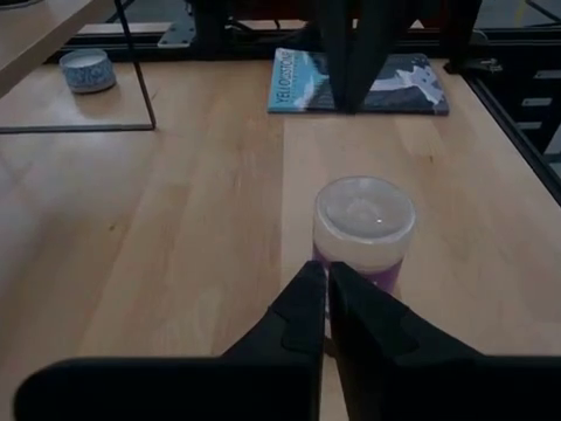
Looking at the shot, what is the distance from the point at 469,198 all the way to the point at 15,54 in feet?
1.16

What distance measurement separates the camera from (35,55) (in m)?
0.24

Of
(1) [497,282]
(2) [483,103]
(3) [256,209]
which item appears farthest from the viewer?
(2) [483,103]

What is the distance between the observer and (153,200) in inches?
13.74

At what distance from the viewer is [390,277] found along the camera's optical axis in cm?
18.1

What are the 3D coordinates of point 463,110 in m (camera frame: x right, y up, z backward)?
(0.222, 0.121, -0.452)

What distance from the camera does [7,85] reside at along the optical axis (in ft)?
0.71

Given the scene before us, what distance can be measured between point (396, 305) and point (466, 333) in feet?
0.67

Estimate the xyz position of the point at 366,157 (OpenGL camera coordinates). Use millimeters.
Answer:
(88, 55, -387)

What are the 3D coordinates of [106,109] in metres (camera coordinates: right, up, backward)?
(-0.217, 0.126, -0.479)

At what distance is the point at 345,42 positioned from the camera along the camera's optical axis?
0.15 m

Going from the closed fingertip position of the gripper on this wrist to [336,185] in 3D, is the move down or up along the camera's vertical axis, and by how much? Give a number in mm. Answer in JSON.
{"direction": "up", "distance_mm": 33}

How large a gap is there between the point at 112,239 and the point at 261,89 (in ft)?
0.94

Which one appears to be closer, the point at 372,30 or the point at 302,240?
the point at 372,30

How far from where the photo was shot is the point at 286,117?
452mm

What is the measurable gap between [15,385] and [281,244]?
19.3 centimetres

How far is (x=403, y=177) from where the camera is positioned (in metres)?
0.36

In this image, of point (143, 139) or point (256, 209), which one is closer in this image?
point (256, 209)

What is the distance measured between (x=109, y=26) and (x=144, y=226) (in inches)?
19.74

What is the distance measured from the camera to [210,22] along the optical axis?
1.824 ft

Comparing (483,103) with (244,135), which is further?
(483,103)

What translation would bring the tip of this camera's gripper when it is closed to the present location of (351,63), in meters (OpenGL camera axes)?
(0.015, 0.080, -0.046)

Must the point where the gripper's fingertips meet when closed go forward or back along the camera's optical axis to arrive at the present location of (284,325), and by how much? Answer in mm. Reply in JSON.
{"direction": "back", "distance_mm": 41}

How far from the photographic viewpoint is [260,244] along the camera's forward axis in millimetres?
305

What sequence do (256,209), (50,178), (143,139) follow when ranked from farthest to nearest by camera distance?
(143,139)
(50,178)
(256,209)

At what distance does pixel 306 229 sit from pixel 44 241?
21.7 centimetres

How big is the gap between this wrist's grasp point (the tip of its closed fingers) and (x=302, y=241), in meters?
0.20
